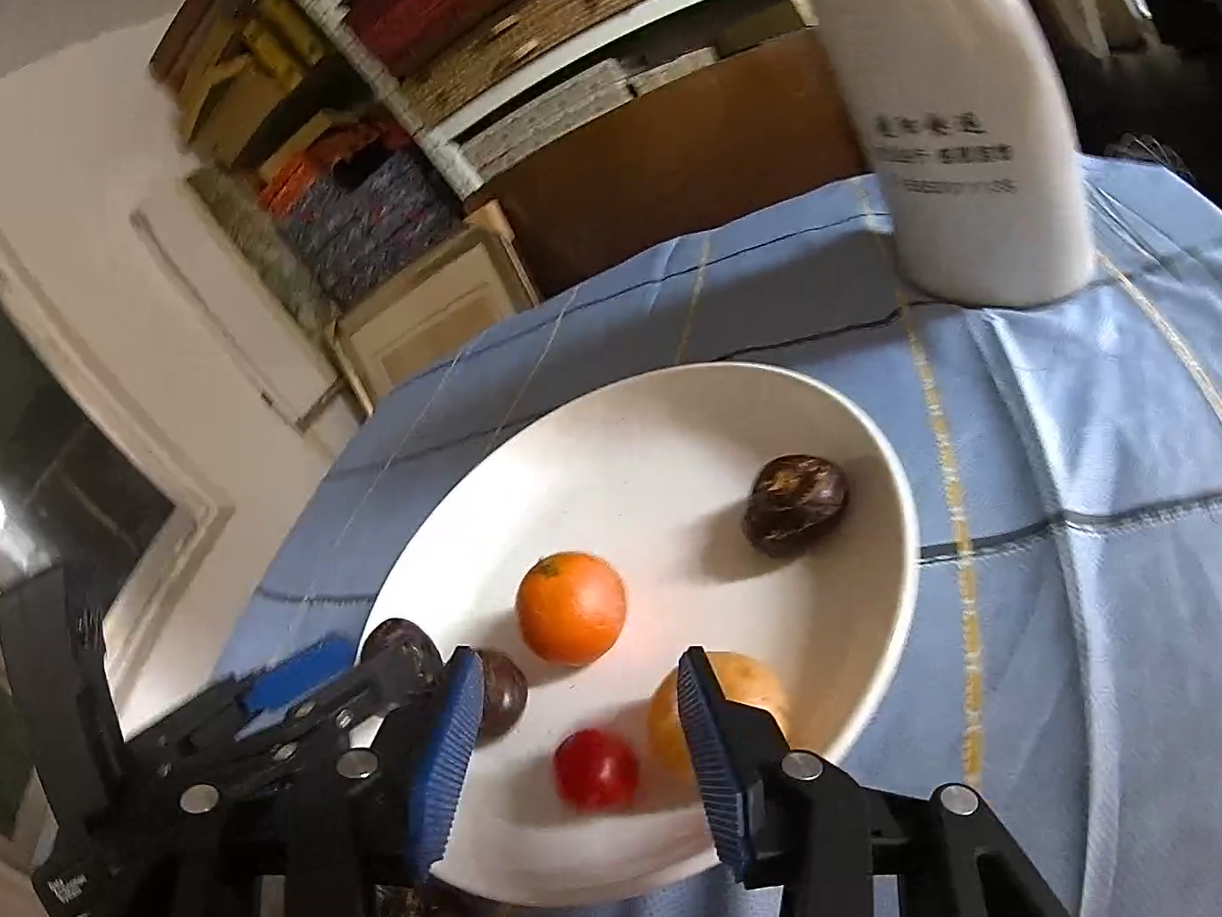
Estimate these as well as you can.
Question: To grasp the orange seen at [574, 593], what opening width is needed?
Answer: about 0.042 metres

